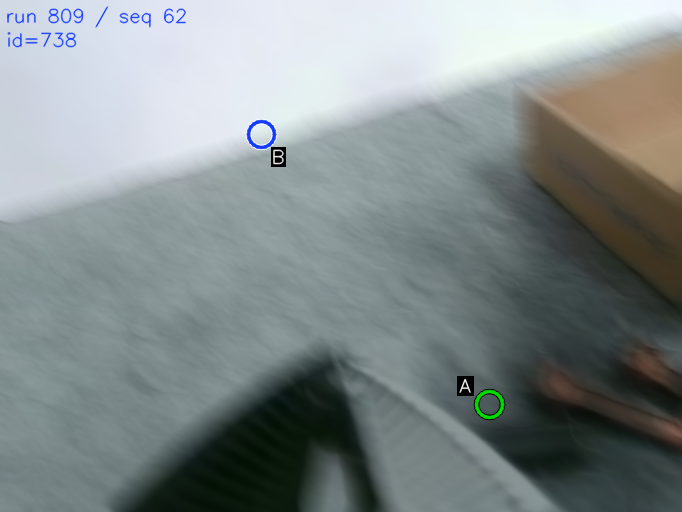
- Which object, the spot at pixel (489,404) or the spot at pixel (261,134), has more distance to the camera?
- the spot at pixel (261,134)
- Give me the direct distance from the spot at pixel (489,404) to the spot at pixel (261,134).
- ~30.0 centimetres
